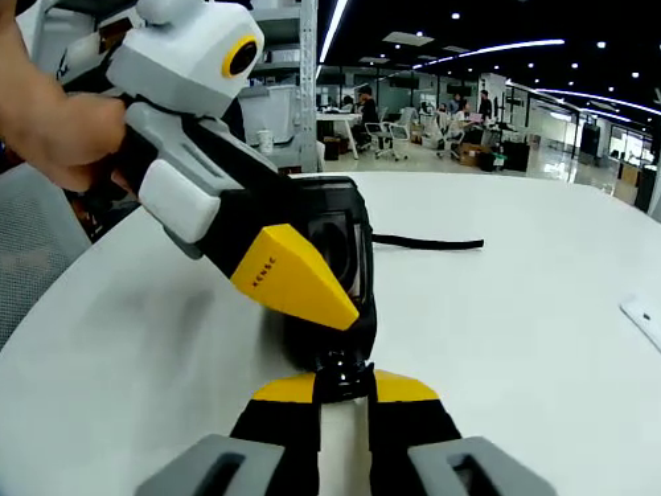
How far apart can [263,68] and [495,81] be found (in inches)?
209.31

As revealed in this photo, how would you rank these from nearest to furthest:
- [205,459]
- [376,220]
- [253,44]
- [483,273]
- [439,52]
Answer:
1. [205,459]
2. [253,44]
3. [483,273]
4. [376,220]
5. [439,52]

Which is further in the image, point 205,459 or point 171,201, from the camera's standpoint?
point 171,201

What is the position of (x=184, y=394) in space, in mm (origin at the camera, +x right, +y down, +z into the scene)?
(-79, 78, 120)

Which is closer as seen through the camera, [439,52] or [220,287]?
[220,287]

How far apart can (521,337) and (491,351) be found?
0.028m

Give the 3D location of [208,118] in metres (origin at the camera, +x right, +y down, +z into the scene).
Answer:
(-0.078, -0.081, 0.151)

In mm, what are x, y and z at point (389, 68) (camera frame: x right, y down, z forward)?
(1213, -3889, 5049)

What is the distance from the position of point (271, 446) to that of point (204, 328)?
4.98 inches

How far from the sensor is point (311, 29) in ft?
2.392

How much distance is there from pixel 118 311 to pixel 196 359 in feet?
0.316

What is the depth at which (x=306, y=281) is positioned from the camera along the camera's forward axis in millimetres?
99

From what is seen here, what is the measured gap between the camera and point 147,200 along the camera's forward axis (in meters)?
0.088

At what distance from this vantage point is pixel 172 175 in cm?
8.8

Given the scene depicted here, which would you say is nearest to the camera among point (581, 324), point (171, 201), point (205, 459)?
point (205, 459)

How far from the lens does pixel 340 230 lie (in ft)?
0.393

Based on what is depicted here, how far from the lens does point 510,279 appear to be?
201 mm

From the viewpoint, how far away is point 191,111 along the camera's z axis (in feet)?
0.411

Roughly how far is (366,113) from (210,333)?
481.0 centimetres

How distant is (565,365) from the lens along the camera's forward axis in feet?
0.380

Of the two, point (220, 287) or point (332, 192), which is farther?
point (220, 287)

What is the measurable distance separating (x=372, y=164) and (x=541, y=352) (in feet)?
12.962

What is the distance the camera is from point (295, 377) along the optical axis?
10.0 cm
